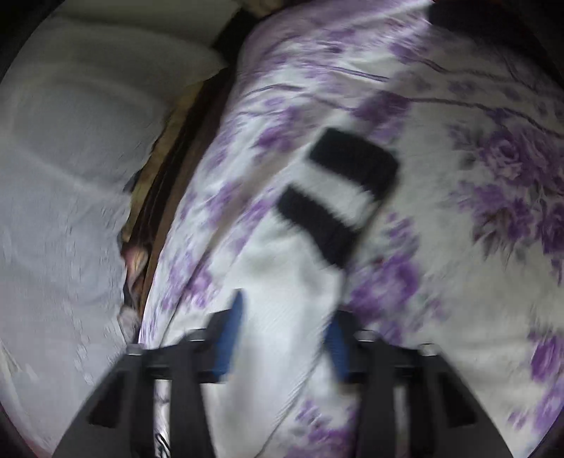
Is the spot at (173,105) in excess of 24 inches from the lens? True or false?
False
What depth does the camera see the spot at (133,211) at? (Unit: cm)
39.5 centimetres, roughly.
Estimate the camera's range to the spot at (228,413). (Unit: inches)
Roughly 3.7 inches from the viewpoint.
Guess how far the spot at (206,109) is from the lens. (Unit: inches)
Estimated at 16.8 inches.
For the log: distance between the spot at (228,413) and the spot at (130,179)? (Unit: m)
Just about 0.463 metres.
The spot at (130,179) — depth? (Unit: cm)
The depth is 36.6 centimetres.
